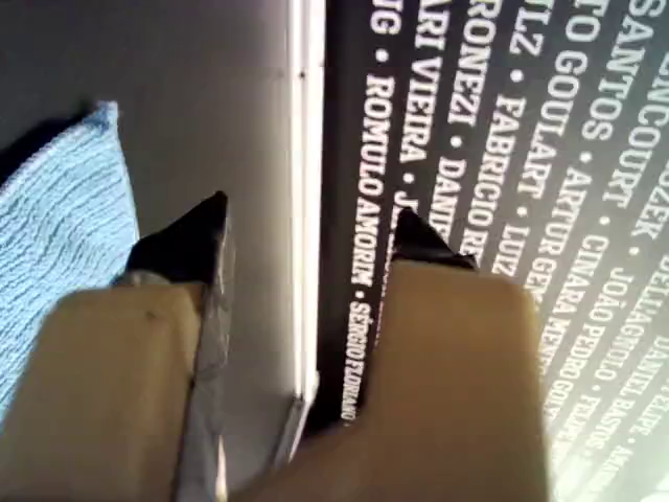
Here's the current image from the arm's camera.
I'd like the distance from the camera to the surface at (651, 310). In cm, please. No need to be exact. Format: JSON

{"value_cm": 66}

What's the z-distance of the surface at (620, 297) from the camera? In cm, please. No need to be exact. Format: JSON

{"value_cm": 66}

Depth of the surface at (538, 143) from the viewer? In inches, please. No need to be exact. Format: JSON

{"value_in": 22}

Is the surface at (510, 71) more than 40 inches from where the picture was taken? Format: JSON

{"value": false}

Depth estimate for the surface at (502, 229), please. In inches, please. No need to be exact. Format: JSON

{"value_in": 25}

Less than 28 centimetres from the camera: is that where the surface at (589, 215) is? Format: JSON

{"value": false}

